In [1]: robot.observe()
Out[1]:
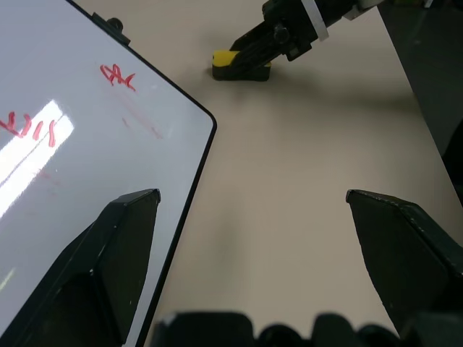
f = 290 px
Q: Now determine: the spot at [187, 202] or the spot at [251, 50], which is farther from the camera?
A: the spot at [251, 50]
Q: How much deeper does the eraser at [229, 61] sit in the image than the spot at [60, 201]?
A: 15.5 centimeters
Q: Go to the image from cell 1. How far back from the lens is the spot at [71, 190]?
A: 16.1 centimeters
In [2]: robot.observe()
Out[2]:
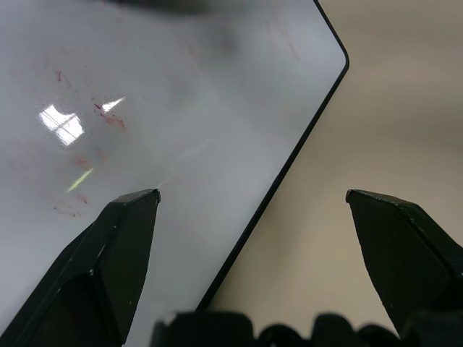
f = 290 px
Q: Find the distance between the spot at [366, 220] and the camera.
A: 9.1 centimeters
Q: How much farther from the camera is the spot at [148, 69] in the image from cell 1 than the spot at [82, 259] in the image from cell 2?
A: 17.2 centimeters
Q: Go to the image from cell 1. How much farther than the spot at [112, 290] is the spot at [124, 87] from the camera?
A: 14.6 centimeters
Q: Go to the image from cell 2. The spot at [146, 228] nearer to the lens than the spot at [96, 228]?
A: no
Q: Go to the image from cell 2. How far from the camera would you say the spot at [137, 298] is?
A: 8.1 centimeters
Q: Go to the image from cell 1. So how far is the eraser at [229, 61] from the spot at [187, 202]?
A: 17.2 centimeters
